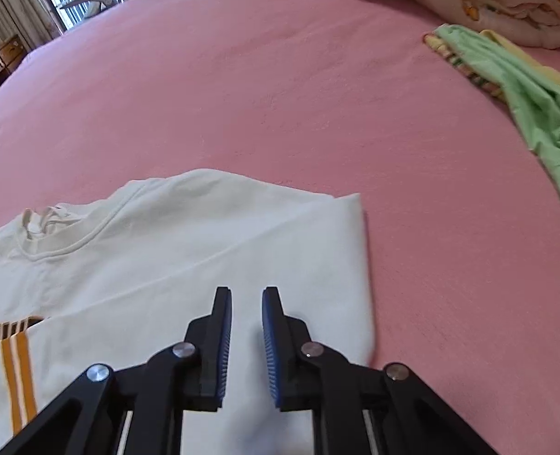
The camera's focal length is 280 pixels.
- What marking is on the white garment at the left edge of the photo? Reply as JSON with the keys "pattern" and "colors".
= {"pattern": "stripes", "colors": ["orange", "black"]}
- Please tell me the depth of the point at (223, 168) as seen from the camera. Use millimeters. No need to be exact.
= 226
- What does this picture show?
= A black two-fingered gripper is over a folded white garment on a pink surface, with green cloth lying off to the upper right.
- Of the two, the point at (403, 257) and the point at (207, 153), which one is farther back?
= point at (207, 153)
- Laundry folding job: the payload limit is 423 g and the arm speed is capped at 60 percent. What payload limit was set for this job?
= The payload limit is 423 g.
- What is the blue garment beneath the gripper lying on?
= The garment is white, and it lies on a pink surface.
